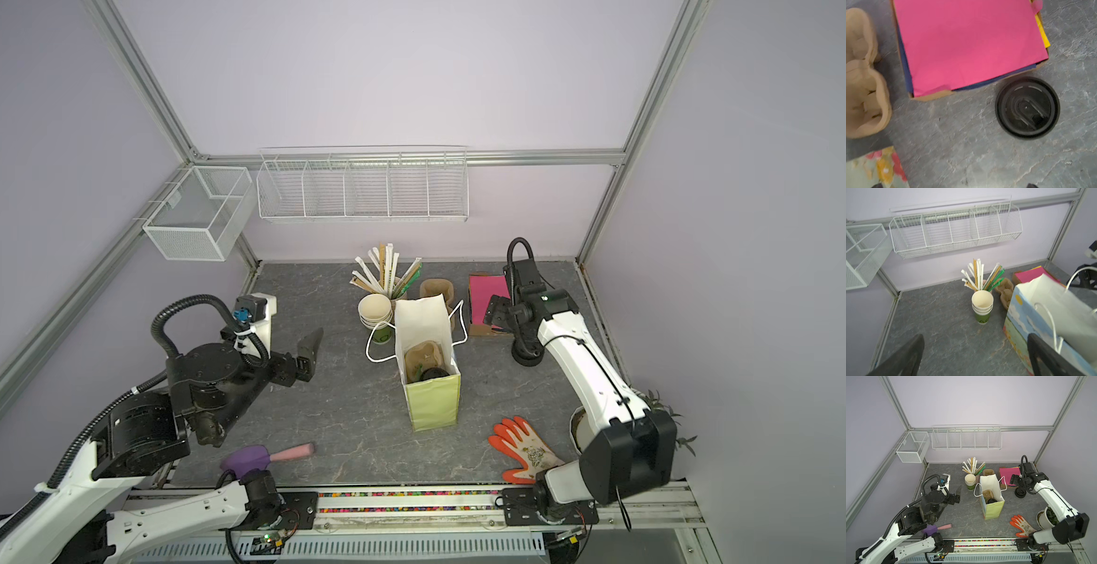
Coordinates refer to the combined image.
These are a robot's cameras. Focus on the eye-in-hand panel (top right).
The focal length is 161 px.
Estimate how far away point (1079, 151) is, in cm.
25.3
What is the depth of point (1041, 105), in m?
0.224
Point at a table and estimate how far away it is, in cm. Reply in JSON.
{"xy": [1094, 137], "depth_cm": 24.9}
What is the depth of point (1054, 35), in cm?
26.6
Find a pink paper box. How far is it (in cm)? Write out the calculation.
Pixel: (965, 30)
Edge pixels: (897, 35), (1039, 11)
Size in the image = √((1039 − 897)² + (35 − 11)²) = 144 px
Physical size ≈ 21.4 cm
Distance from the camera = focal length × physical size / size in the image = 161 × 21.4 / 144 = 23.9 cm
